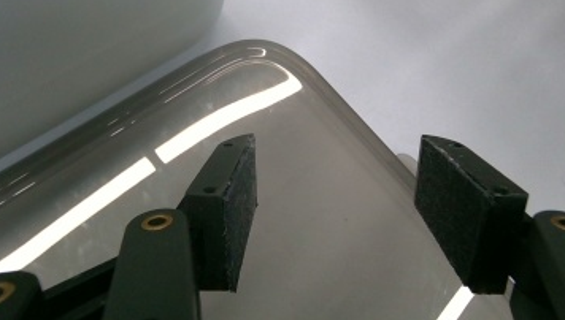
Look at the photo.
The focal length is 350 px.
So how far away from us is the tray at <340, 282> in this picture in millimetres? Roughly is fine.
From the viewpoint of this photo, the tray at <340, 282> is 148 mm away.
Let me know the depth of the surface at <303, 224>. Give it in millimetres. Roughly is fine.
The surface at <303, 224> lies at roughly 154 mm from the camera.
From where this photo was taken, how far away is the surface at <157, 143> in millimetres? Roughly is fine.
Measured from the camera, the surface at <157, 143> is 151 mm away.
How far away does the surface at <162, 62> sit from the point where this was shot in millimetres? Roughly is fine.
The range from the camera to the surface at <162, 62> is 162 mm.
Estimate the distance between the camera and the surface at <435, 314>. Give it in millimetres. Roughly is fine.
In camera coordinates, the surface at <435, 314> has a depth of 152 mm.
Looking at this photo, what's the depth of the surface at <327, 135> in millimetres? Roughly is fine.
The surface at <327, 135> appears at a camera distance of 170 mm.
